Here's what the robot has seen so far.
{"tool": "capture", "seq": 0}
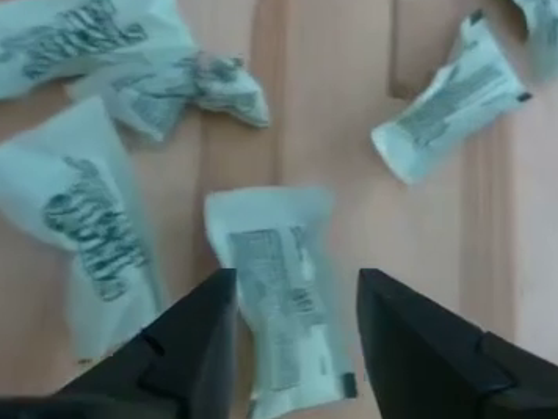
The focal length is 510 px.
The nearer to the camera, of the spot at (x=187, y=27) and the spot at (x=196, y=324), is the spot at (x=196, y=324).
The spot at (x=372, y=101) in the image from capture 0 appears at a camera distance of sixteen centimetres.
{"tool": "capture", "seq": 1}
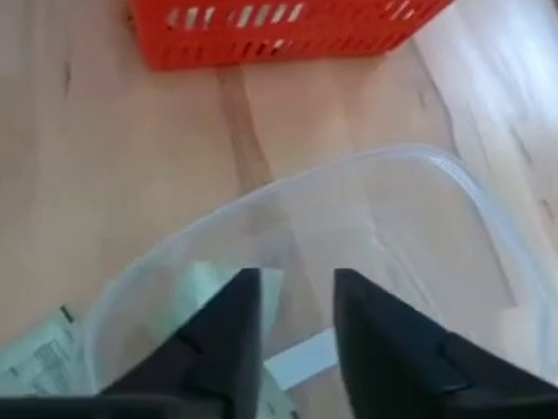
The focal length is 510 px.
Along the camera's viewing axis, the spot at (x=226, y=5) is eighteen centimetres out.
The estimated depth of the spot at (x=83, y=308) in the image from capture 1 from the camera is seventeen centimetres.
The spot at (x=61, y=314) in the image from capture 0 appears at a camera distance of thirteen centimetres.
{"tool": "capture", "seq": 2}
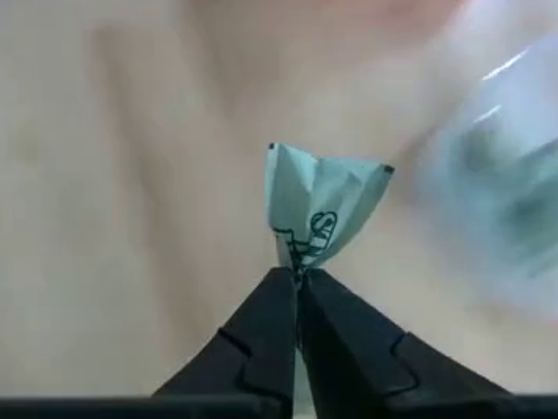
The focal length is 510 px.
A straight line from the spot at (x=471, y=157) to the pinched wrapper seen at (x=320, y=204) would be fifteen centimetres long.
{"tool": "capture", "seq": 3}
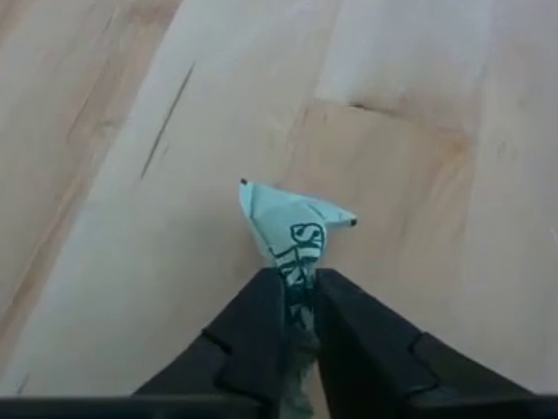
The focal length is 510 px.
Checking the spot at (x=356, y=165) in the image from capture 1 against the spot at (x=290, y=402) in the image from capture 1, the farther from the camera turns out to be the spot at (x=356, y=165) in the image from capture 1.
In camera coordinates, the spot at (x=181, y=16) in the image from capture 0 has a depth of fifteen centimetres.
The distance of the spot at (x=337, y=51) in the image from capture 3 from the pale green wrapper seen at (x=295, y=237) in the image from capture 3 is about six centimetres.
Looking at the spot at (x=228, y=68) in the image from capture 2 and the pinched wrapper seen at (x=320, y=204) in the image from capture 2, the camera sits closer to the pinched wrapper seen at (x=320, y=204) in the image from capture 2.
